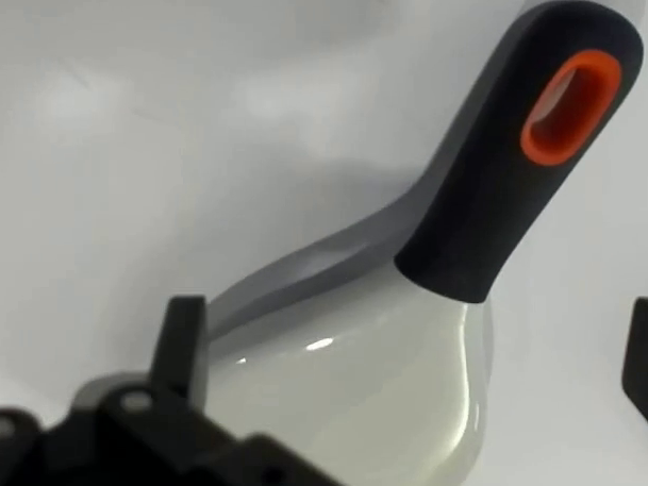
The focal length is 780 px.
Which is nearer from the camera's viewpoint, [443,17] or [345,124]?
[443,17]

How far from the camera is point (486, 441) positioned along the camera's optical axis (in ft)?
1.209

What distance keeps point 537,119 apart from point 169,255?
14.1 cm

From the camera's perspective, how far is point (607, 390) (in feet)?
1.149

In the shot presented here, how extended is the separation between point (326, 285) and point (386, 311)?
31mm

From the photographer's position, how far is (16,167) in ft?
0.872

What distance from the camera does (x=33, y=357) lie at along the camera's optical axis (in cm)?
32.4

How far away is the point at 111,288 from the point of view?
0.302 meters

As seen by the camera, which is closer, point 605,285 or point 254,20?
point 254,20

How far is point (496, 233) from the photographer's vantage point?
25.0 centimetres

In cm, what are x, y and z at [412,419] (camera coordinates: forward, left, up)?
(31.7, -3.5, -7.1)

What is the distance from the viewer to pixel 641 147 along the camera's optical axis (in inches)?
10.78

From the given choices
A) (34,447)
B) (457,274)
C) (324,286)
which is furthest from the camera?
(324,286)

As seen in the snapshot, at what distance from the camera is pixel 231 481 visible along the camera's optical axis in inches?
3.53

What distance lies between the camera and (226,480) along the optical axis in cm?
9.0

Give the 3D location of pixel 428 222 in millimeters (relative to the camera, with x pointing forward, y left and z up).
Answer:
(257, -33, 7)

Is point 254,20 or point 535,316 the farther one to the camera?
point 535,316

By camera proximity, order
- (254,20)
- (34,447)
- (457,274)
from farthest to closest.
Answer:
(457,274), (254,20), (34,447)

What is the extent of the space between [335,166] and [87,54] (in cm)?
9.0

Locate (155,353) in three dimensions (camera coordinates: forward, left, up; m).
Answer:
(0.128, 0.028, -0.018)

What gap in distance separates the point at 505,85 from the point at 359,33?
0.156ft

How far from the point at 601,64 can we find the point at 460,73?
4.7cm

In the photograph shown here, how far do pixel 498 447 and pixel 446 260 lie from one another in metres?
0.151
